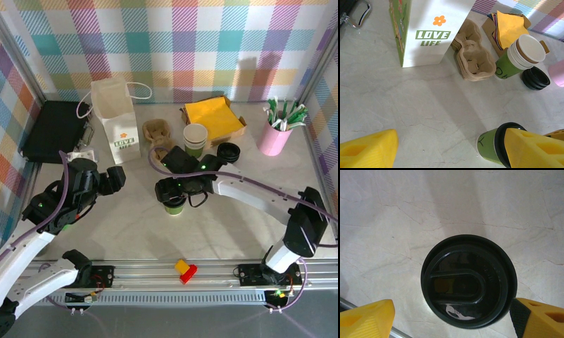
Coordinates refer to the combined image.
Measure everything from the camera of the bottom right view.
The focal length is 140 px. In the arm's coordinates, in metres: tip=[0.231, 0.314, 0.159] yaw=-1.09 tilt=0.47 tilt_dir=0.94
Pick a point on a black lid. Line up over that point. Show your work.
Black lid: at (468, 291)
Where the gripper would land: (459, 293)
Offset right in the image ≈ 0.007 m
Offset up in the image ≈ 0.003 m
Image right, in the arm's axes = (cos(yaw), sin(yaw)) = (cos(-1.09), sin(-1.09)) = (0.462, -0.887)
Image up, in the arm's axes = (-sin(yaw), cos(yaw)) = (0.887, 0.462)
Move = offset right · image right + offset up · image up = 0.007 · (0.462, -0.887) + 0.003 · (0.887, 0.462) = (0.006, -0.005) m
New position = tip + move = (0.231, 0.314) + (0.006, -0.005) = (0.237, 0.309) m
Length of the move = √(0.006² + (-0.005)²) = 0.008 m
Lined up before moving (within 0.02 m)? 0.008 < 0.02, so yes
